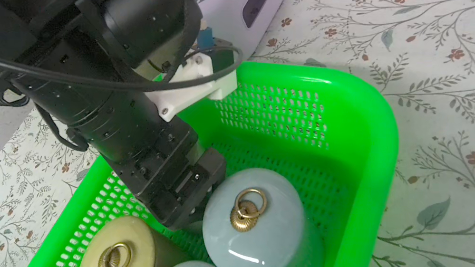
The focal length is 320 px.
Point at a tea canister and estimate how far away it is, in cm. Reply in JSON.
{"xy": [262, 240], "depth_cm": 22.4}
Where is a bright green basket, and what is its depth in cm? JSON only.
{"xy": [306, 123], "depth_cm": 32.0}
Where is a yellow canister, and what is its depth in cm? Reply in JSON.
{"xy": [129, 256], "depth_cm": 26.1}
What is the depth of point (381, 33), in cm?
39.2
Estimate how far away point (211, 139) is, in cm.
41.9
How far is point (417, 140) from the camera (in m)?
0.305
